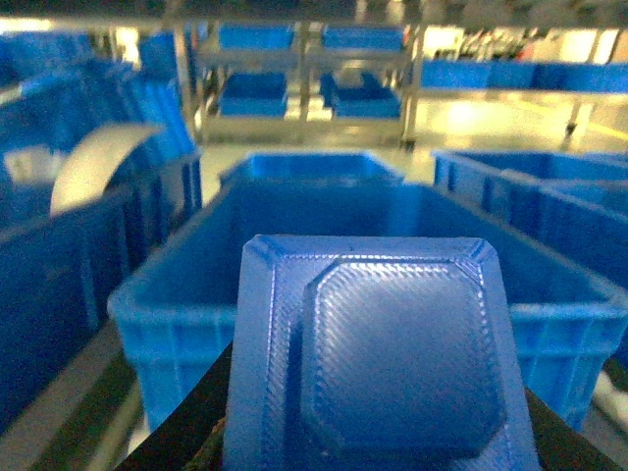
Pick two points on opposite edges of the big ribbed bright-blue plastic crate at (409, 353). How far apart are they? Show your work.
Actual size ≈ 4.5 cm
Endpoints: (233, 353), (515, 353)
Size in the image = 515 - 233 = 282 px
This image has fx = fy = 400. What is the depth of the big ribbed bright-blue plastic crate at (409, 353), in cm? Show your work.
Distance from the camera = focal length · actual size / size in the image = 400 · 4.5 / 282 = 6.4 cm
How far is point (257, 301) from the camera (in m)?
0.063
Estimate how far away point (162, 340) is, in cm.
21.9
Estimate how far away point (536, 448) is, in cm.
6.0
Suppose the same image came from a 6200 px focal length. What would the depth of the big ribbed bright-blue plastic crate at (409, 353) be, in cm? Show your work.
Distance from the camera = focal length · actual size / size in the image = 6200 · 4.5 / 282 = 98.9 cm
